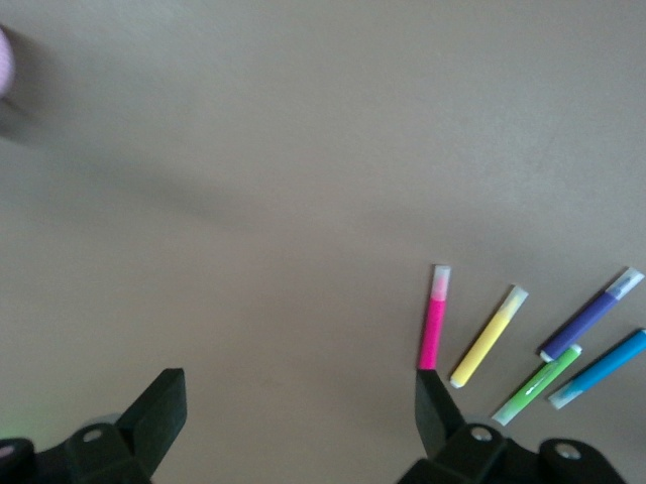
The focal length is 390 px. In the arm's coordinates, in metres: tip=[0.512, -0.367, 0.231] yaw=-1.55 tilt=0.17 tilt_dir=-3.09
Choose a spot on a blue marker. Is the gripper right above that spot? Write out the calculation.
Blue marker: pixel (602, 367)
Spot straight below the gripper: (313, 248)
Error right in the image ~ 0.322 m
Error up in the image ~ -0.149 m
Image right, in the arm's axes = (cos(yaw), sin(yaw)) = (cos(-1.55), sin(-1.55)) = (0.021, -1.000)
Image up, in the arm's axes = (-sin(yaw), cos(yaw)) = (1.000, 0.021)
Move = error right * image right + error up * image up = 0.322 * (0.021, -1.000) + (-0.149) * (1.000, 0.021) = (-0.142, -0.325) m
New position = tip + move = (0.512, -0.367) + (-0.142, -0.325) = (0.370, -0.692) m
Length of the move = sqrt((-0.142)**2 + (-0.325)**2) = 0.355 m
Lined up (within 0.02 m)? 0.355 >= 0.02, so no
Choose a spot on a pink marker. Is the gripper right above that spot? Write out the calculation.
Pink marker: pixel (442, 271)
Spot straight below the gripper: (313, 248)
Error right in the image ~ 0.130 m
Error up in the image ~ -0.027 m
Image right, in the arm's axes = (cos(yaw), sin(yaw)) = (cos(-1.55), sin(-1.55)) = (0.021, -1.000)
Image up, in the arm's axes = (-sin(yaw), cos(yaw)) = (1.000, 0.021)
Move = error right * image right + error up * image up = 0.130 * (0.021, -1.000) + (-0.027) * (1.000, 0.021) = (-0.024, -0.131) m
New position = tip + move = (0.512, -0.367) + (-0.024, -0.131) = (0.488, -0.498) m
Length of the move = sqrt((-0.024)**2 + (-0.131)**2) = 0.133 m
Lined up (within 0.02 m)? 0.133 >= 0.02, so no
